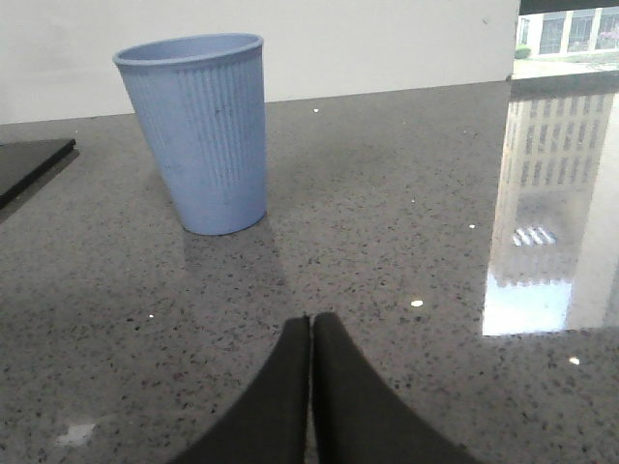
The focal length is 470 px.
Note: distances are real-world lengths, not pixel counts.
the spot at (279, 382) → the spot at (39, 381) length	16.9 cm
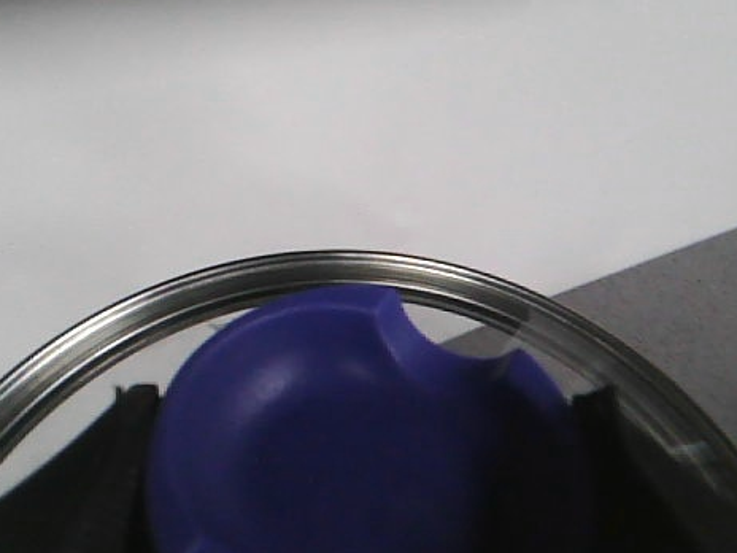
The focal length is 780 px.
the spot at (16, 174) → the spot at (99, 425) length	27.7 cm
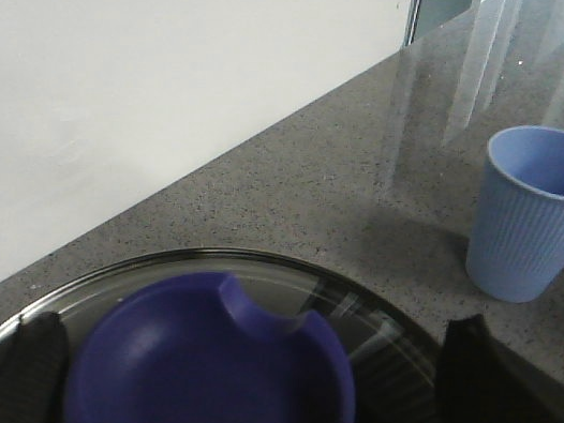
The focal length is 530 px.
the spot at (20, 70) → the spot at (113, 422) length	27.6 cm
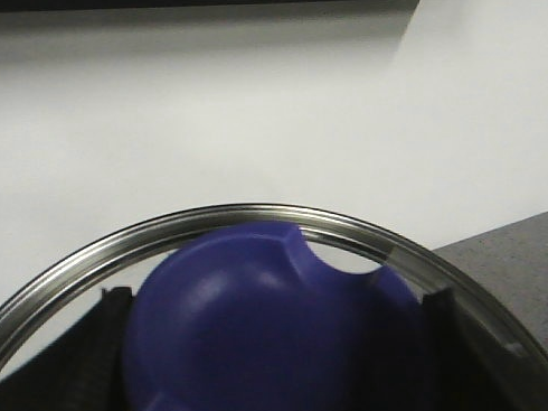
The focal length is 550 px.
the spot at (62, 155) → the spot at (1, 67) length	6.6 cm
